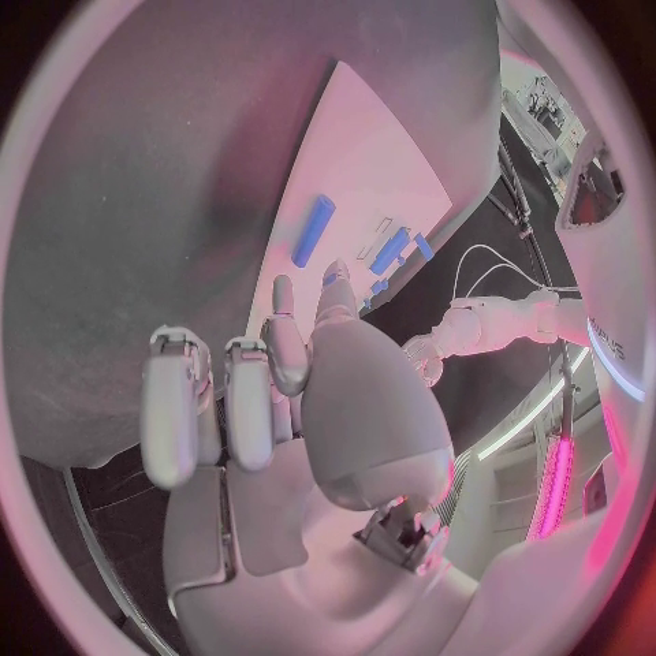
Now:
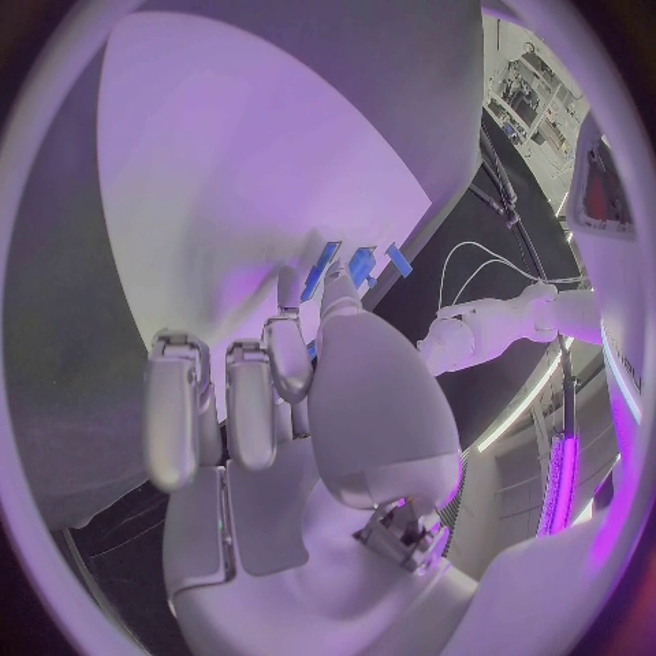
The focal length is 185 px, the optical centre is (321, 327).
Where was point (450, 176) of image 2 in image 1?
[469, 183]
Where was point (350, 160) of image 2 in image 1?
[405, 166]
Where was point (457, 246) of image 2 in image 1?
[471, 248]
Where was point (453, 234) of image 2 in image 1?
[469, 236]
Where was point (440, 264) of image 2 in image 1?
[456, 261]
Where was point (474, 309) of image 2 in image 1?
[483, 303]
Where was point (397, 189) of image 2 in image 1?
[428, 188]
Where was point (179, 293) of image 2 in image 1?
[305, 219]
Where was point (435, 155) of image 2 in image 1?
[457, 166]
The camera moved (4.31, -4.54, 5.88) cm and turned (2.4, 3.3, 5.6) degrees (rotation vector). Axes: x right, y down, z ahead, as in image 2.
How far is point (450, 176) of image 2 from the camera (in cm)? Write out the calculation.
Match in image 1: (469, 183)
Lens distortion: too large to triangulate
Depth by eye ≈ 24.2 cm
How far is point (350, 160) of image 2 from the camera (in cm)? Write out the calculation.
Match in image 1: (405, 166)
Lens distortion: too large to triangulate
Depth by eye ≈ 9.2 cm
